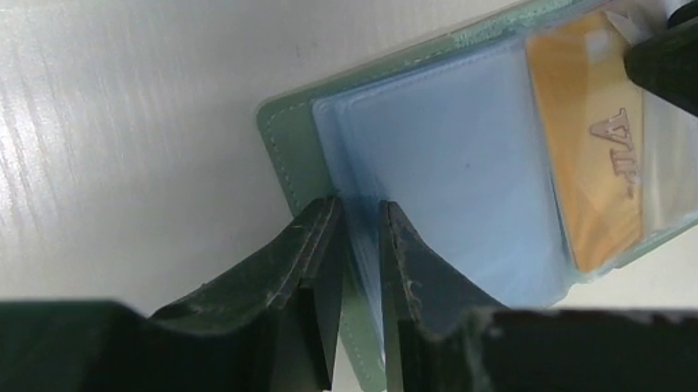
If this photo were cropped to just its left half, would most of the gold credit card at column 590, row 104 survive the crop? Answer in JSON.
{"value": "no"}
Would the gold credit card at column 590, row 104 be in the half of this photo touching the neighbouring image if the neighbour went on the left? Answer in JSON.
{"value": "no"}
